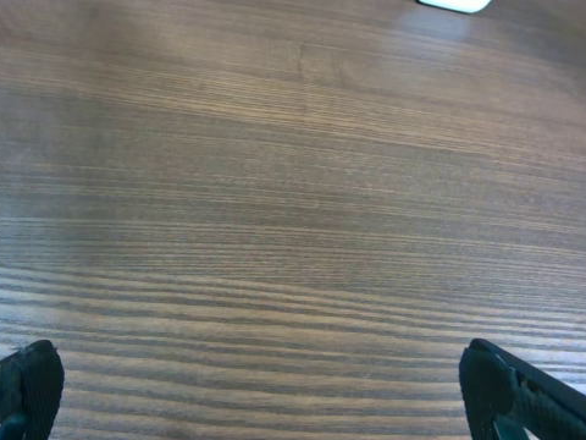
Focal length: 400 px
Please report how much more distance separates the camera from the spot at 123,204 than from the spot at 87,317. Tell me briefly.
3.6 cm more distance.
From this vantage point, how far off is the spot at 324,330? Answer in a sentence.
I'd say 20.9 cm.
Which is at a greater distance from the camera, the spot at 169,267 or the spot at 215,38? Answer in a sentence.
It's the spot at 215,38.
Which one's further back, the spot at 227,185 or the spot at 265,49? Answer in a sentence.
I think the spot at 265,49.
